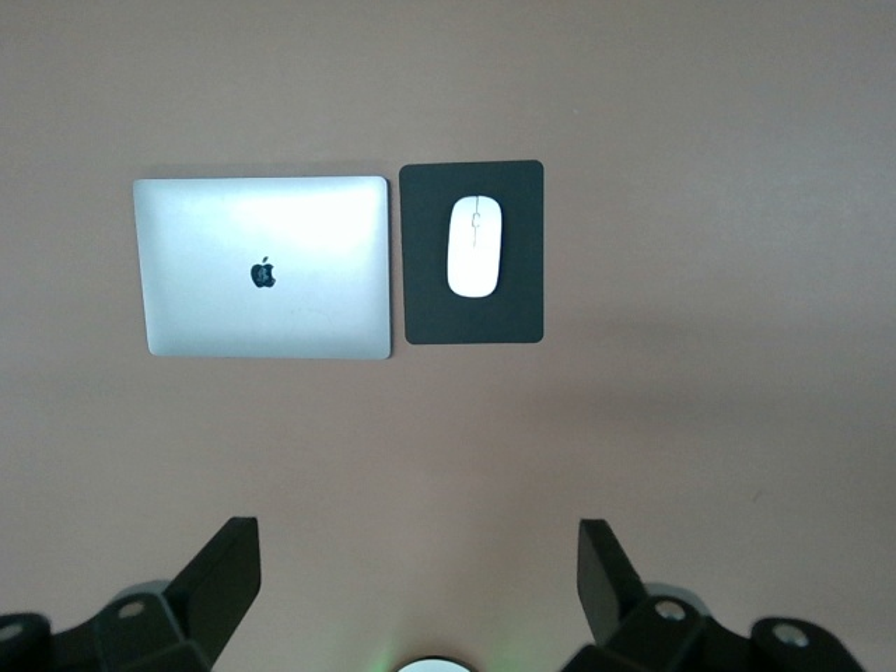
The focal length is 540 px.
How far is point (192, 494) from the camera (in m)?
0.708
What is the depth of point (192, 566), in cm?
12.2
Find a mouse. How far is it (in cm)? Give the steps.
Location: (475, 247)
Edge pixels: (470, 297), (478, 197)
Span in pixels = √((478 − 470)² + (297 − 197)²) = 100 px
Actual span ≈ 11.4 cm
Depth = focal length × actual span ÷ span in pixels = 540 × 11.4 ÷ 100 = 61.6 cm
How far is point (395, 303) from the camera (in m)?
0.647
